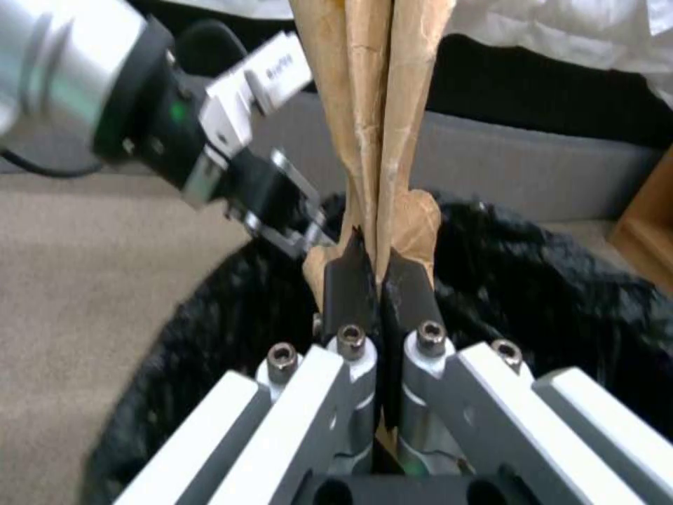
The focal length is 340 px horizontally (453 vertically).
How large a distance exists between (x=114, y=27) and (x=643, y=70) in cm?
98.7

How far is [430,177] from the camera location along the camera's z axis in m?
0.779

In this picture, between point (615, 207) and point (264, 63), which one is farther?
point (615, 207)

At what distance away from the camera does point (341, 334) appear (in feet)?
0.295

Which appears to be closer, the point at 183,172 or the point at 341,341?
the point at 341,341

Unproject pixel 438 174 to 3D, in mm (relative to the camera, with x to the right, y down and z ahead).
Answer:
(230, -135, 779)

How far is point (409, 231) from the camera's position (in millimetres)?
129

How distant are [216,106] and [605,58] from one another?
2.709 ft

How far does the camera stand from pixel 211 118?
0.638ft

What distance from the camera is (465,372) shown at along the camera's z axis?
77 millimetres

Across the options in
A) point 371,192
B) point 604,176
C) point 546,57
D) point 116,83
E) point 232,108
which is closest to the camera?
point 371,192

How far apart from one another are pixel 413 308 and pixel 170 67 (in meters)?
0.173

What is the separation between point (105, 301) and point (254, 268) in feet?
1.389

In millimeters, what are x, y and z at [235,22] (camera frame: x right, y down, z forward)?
(-165, -280, 547)

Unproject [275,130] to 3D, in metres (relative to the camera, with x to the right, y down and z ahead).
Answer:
(-0.124, -0.182, 0.672)

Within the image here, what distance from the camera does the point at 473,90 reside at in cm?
73.0

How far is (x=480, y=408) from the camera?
0.238 ft

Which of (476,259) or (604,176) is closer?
(476,259)

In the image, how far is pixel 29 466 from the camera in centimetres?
38.0

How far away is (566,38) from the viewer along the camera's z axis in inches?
25.69

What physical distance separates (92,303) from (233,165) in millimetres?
444

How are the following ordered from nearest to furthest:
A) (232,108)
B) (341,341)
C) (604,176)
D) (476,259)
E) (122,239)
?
(341,341) < (232,108) < (476,259) < (122,239) < (604,176)

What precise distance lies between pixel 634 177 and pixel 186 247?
46.53 inches
